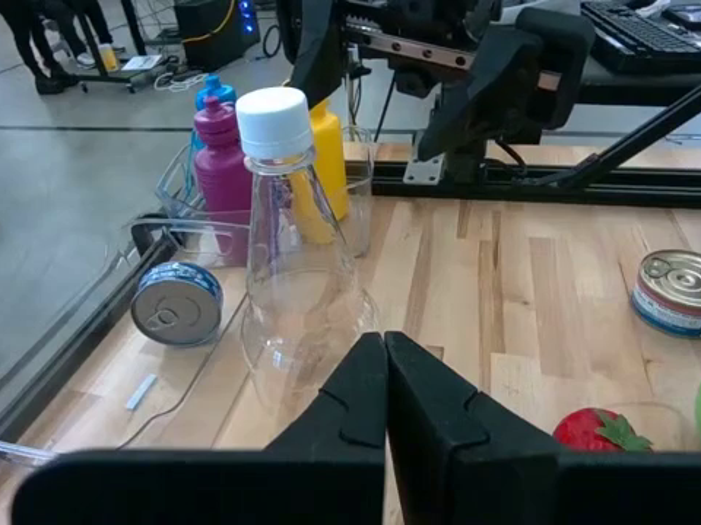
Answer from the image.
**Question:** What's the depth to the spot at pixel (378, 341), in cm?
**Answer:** around 9.9 cm

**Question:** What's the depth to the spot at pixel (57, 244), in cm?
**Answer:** around 227.2 cm

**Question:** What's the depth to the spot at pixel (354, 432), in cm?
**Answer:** around 6.2 cm

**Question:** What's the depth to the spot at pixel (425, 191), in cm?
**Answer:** around 67.9 cm

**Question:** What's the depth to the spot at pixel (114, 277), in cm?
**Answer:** around 56.3 cm

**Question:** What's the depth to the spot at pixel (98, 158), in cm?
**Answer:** around 303.4 cm

